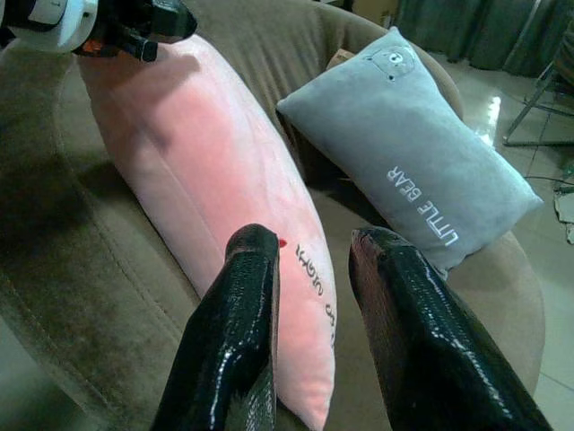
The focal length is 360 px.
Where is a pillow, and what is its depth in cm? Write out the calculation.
Pixel: (375, 114)
Opposite edges: (336, 67), (486, 244)
Apparent size = √((486 - 336)² + (244 - 67)²) = 232 px
Physical size ≈ 36.8 cm
Depth = focal length × physical size / apparent size = 360 × 36.8 / 232 = 57.1 cm
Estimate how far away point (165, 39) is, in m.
0.269
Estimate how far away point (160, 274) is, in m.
0.319
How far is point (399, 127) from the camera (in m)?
0.563
